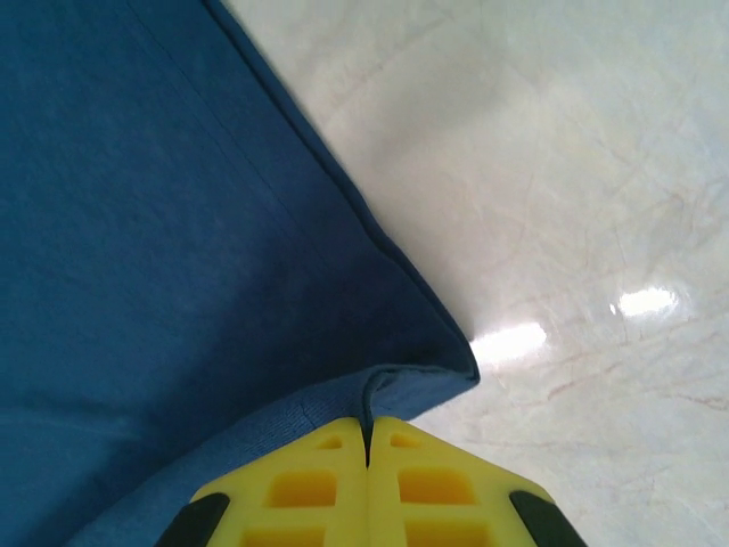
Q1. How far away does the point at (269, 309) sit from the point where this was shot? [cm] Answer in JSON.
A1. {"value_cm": 16.9}

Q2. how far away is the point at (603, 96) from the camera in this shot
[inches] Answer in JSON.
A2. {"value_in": 4.8}

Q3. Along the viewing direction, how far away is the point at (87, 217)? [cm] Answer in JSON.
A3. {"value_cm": 16.6}

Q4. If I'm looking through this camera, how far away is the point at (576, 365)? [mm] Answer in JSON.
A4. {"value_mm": 157}

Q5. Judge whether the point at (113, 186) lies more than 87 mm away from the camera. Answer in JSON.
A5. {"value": true}

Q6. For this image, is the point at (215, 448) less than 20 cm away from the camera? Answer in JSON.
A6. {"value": true}

